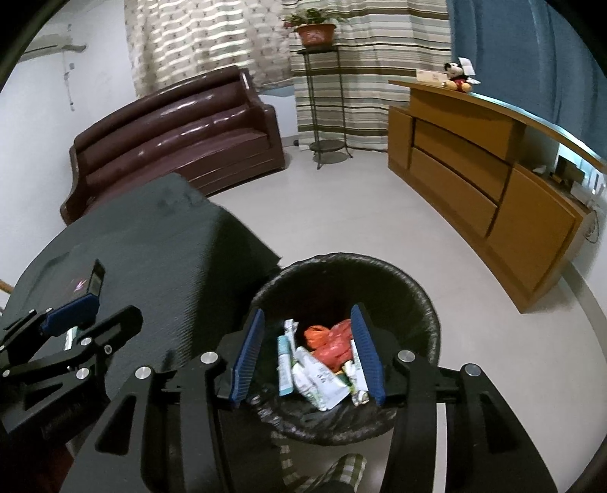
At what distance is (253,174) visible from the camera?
5.387 ft

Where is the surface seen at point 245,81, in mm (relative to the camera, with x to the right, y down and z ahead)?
(-539, -1518, 1572)

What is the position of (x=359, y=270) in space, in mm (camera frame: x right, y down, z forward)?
(71, 21, 312)

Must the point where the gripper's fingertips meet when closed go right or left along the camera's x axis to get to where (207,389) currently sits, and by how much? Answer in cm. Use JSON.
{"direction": "left", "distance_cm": 3.1}

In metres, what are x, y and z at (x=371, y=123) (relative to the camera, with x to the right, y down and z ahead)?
(0.528, -1.085, 1.655)

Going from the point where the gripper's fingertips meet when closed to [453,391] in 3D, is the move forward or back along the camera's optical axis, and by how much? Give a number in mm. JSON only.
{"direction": "back", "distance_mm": 74}

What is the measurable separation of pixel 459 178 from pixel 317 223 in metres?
0.752

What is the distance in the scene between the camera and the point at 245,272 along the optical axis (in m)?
0.293

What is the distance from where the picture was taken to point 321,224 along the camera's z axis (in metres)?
1.196

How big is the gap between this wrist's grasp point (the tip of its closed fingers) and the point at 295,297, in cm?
21.0

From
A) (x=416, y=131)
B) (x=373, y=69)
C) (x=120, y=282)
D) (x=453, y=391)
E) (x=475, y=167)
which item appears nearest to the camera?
(x=453, y=391)

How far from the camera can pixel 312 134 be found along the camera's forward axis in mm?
1908

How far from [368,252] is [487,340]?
62.8 centimetres

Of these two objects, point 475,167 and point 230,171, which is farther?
point 230,171

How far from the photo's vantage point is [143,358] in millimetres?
128

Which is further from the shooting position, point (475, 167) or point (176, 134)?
point (176, 134)

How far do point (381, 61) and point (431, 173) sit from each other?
1.029 m

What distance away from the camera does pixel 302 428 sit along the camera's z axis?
0.178m

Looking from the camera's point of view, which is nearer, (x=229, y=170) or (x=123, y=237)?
(x=123, y=237)

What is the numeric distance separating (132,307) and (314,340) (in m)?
0.277

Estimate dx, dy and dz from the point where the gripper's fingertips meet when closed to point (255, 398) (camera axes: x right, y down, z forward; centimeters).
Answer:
(-5.4, 10.8, 7.1)

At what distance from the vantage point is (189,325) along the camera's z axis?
0.500 feet

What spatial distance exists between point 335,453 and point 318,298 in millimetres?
428

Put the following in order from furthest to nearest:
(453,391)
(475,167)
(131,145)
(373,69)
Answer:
1. (131,145)
2. (373,69)
3. (475,167)
4. (453,391)

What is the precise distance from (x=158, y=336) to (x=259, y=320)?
0.344ft

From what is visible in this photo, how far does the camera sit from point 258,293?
1.003 ft

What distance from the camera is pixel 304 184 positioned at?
5.011 feet
